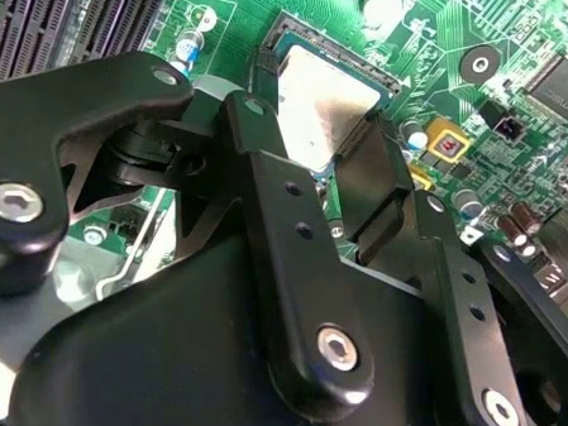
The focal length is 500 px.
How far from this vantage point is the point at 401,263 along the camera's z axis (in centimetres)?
11.4

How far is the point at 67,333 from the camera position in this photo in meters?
0.061

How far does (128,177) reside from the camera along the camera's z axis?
4.37 inches

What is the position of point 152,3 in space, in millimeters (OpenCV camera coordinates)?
(-34, -55, 129)

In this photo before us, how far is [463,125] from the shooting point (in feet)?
0.528

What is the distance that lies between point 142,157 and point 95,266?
0.109m

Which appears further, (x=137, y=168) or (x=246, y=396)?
(x=137, y=168)

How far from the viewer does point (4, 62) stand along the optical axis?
0.135 metres

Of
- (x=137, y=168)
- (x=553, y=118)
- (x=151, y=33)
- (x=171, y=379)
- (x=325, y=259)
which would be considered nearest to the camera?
(x=171, y=379)

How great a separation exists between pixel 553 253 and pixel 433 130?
0.225 ft

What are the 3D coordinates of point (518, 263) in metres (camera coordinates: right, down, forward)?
(0.059, 0.013, 0.126)

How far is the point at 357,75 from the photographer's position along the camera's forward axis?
0.473 ft

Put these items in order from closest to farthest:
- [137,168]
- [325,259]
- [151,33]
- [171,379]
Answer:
1. [171,379]
2. [325,259]
3. [137,168]
4. [151,33]

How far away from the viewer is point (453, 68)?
148 millimetres

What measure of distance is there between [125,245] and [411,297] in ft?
0.365

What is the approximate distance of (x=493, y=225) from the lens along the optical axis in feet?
0.618

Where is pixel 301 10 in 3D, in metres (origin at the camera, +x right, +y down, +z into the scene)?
(0.005, -0.055, 0.136)

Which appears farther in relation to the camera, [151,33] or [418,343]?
[151,33]

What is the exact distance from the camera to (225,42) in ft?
0.460

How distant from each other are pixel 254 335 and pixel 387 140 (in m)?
0.088

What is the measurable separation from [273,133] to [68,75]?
0.042m

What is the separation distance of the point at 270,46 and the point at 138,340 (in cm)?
10.0

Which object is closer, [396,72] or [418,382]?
[418,382]
